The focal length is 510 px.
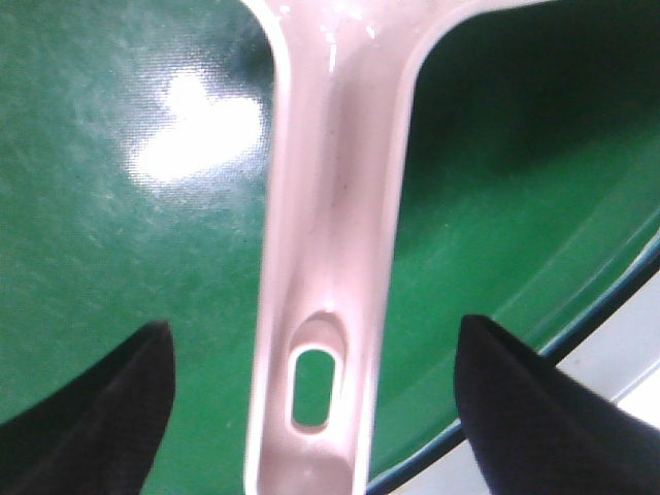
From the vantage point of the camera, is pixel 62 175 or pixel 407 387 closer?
pixel 62 175

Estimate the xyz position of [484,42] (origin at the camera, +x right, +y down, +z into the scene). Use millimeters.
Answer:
(55, -60, 170)

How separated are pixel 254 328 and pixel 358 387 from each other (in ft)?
0.355

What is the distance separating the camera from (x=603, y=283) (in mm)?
205

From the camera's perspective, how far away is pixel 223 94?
18.4cm

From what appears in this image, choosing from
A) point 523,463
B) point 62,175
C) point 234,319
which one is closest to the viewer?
point 523,463

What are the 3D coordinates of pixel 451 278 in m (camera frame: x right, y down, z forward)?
(0.056, 0.023, 0.212)

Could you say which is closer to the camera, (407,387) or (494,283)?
(494,283)

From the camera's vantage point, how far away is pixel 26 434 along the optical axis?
70 millimetres

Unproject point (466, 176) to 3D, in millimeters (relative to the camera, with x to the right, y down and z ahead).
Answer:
(56, -18, 192)

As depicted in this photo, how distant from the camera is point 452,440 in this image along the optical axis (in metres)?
0.247

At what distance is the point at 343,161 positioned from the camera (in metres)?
0.141

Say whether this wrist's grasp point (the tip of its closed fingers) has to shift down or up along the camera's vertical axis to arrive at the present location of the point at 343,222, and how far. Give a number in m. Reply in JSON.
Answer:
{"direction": "up", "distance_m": 0.031}

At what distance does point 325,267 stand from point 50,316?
0.160 metres

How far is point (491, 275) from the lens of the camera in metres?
0.210

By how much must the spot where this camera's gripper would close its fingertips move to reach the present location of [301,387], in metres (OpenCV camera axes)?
(-0.008, 0.048, 0.124)

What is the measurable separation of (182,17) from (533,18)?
0.116m

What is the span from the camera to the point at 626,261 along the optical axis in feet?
0.657

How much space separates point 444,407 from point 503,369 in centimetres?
16.4

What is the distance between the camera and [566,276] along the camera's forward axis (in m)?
0.208

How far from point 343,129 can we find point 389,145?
0.022 metres

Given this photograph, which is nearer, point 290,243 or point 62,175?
point 290,243

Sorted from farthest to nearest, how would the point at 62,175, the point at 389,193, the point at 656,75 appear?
the point at 62,175, the point at 656,75, the point at 389,193

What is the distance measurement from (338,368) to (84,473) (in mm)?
75

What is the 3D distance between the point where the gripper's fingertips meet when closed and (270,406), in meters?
0.021

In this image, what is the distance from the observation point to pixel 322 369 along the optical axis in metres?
0.239

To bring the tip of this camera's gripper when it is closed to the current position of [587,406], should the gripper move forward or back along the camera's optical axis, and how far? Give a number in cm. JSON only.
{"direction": "back", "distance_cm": 4.1}
